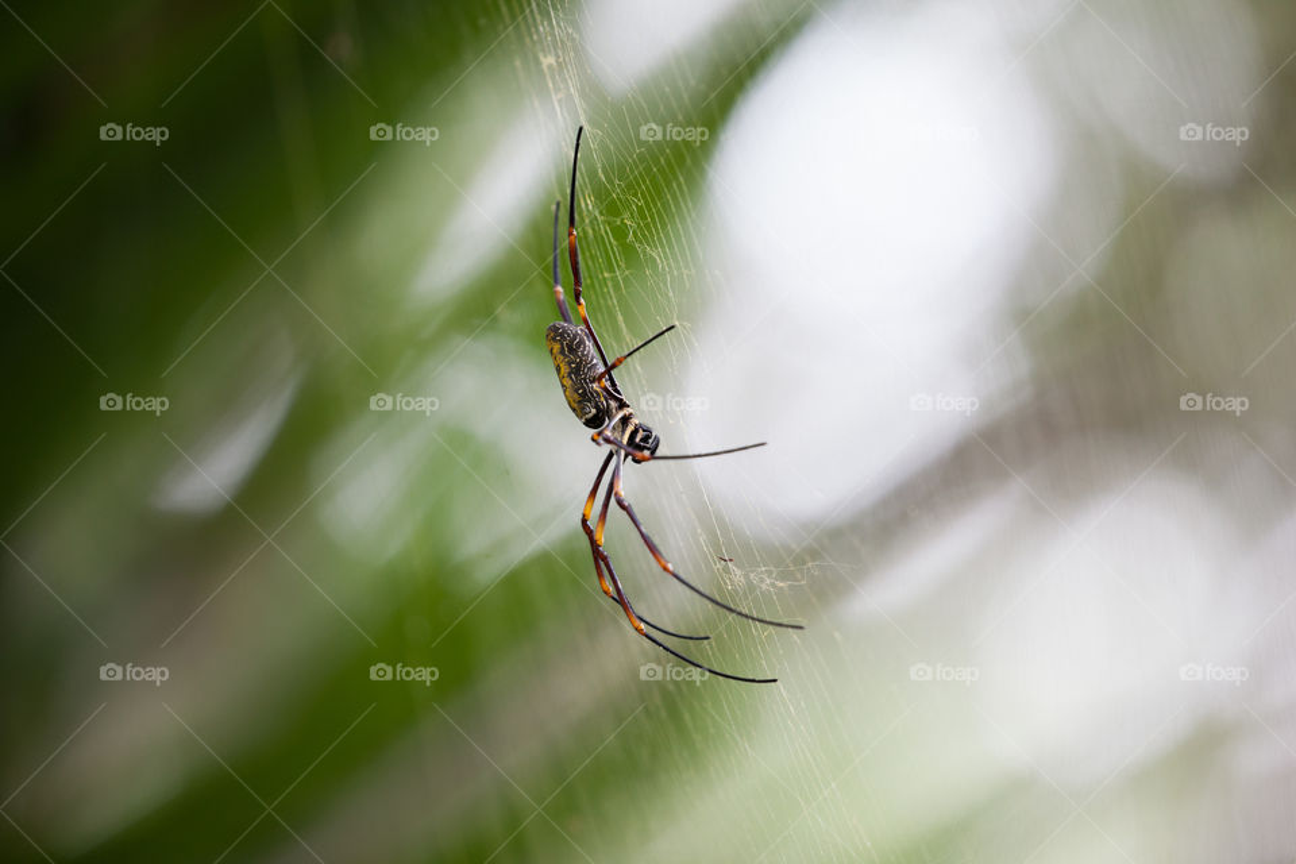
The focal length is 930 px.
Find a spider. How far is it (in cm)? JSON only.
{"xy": [621, 439], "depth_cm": 20.0}
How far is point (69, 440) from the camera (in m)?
0.254
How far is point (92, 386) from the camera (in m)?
0.255
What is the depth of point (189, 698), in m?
0.256
